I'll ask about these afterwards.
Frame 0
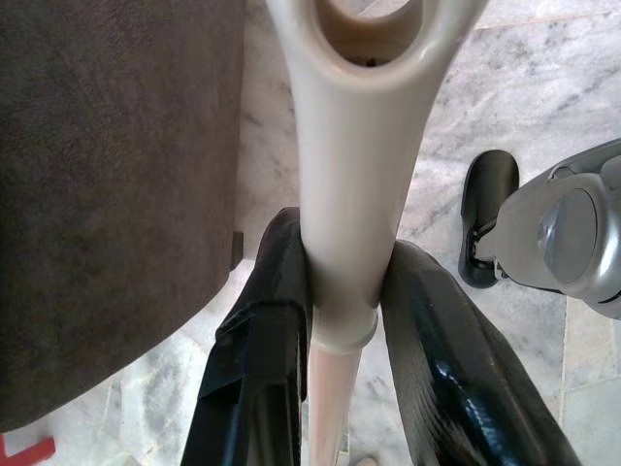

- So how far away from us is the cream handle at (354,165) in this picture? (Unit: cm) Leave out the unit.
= 6.5
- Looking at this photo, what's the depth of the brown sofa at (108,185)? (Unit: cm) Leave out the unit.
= 30.8
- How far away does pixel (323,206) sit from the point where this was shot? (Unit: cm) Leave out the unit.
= 7.3
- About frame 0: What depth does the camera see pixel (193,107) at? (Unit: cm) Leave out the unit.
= 41.0
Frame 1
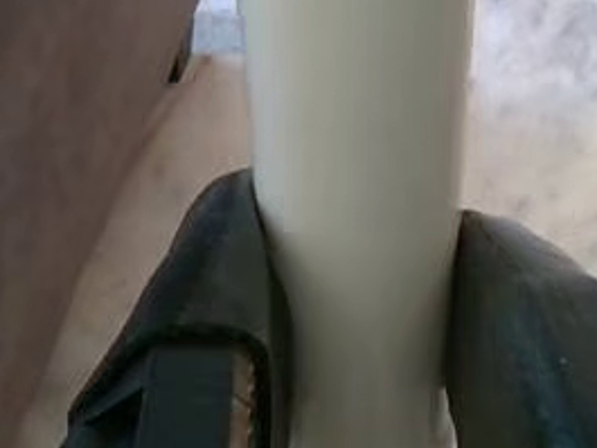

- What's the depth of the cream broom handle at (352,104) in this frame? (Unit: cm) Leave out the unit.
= 7.7
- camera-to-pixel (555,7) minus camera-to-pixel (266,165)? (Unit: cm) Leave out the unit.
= 94.8
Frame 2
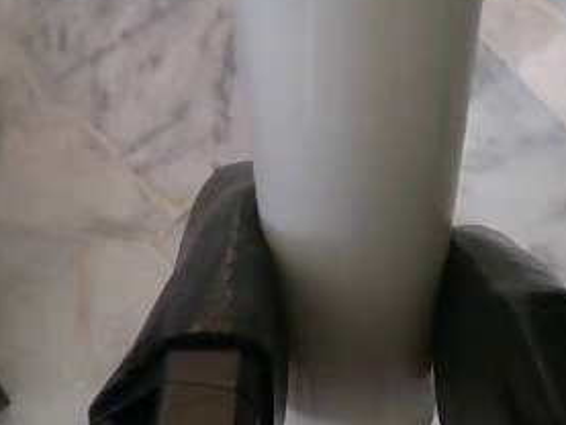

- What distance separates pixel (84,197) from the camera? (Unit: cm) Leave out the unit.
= 73.4
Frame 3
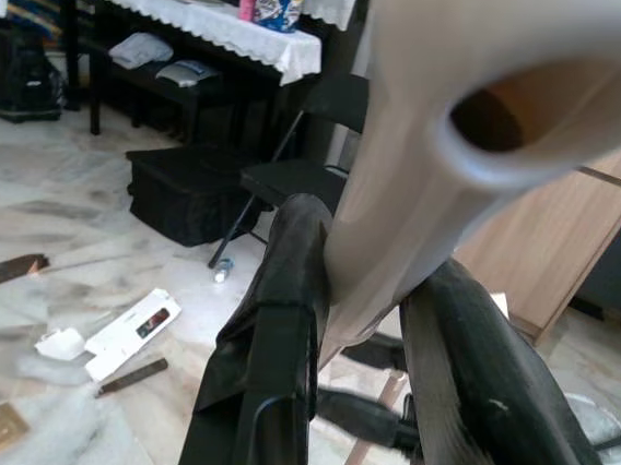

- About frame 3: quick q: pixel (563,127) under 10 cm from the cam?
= yes
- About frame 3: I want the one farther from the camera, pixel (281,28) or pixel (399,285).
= pixel (281,28)
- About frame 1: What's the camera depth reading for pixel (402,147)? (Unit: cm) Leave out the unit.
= 8.1
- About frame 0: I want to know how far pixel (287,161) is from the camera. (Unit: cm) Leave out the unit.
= 66.1
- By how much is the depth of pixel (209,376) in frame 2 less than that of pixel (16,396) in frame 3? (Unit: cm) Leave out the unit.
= 94.1
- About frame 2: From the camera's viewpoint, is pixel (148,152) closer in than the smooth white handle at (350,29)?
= no
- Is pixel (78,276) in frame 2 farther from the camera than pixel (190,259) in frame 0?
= yes
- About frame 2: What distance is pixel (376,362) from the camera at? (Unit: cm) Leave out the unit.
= 9.1
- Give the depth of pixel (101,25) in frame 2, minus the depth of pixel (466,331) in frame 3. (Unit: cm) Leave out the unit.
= 67.5
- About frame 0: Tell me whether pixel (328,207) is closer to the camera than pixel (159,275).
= yes
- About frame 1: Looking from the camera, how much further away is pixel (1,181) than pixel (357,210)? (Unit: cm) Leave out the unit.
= 45.8
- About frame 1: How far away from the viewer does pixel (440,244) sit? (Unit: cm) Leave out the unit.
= 8.6
